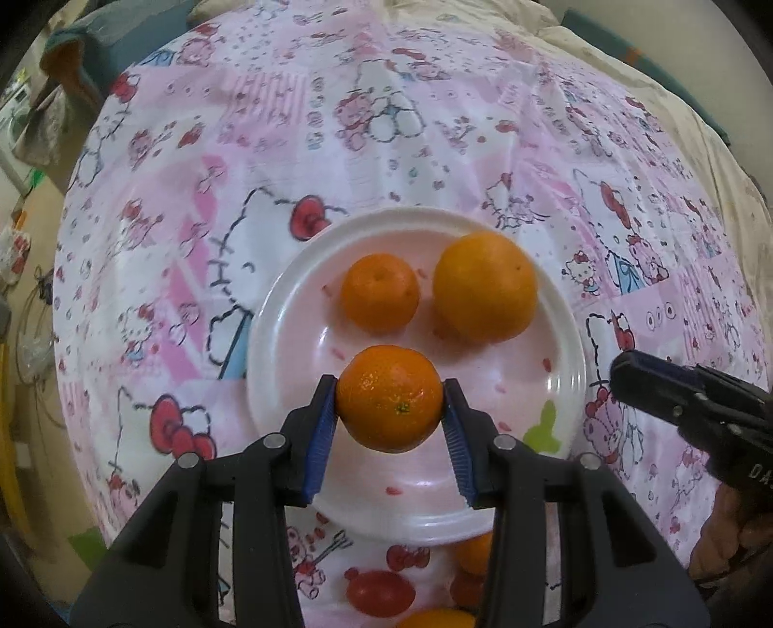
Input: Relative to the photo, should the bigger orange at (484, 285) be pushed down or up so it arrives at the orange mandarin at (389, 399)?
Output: Down
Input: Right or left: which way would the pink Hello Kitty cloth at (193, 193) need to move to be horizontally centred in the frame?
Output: Right
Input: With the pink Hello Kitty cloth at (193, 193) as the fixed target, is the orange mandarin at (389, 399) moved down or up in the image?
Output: Up
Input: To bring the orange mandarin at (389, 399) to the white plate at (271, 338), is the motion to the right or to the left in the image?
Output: Left
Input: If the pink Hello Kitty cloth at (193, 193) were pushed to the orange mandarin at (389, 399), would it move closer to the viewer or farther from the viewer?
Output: Closer
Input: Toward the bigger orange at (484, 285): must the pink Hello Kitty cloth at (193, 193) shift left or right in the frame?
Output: Right
